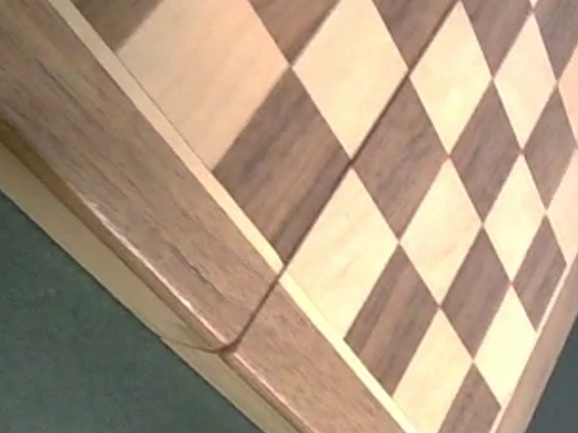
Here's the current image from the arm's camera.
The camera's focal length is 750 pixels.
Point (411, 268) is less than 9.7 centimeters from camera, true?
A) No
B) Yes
A
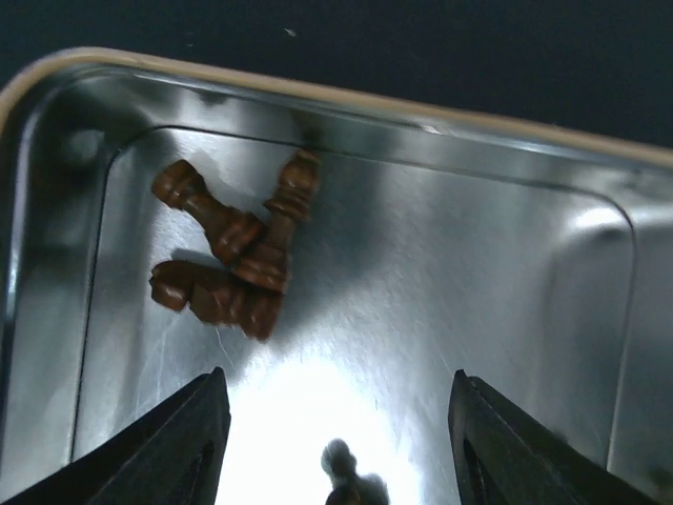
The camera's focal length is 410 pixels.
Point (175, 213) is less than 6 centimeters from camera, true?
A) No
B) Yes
A
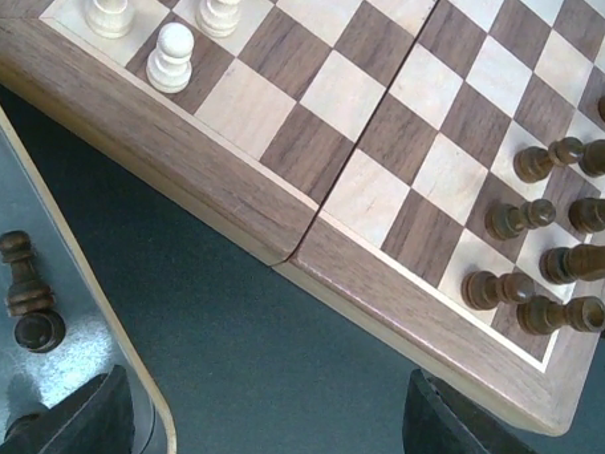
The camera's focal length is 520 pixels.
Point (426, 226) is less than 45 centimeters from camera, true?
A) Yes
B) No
A
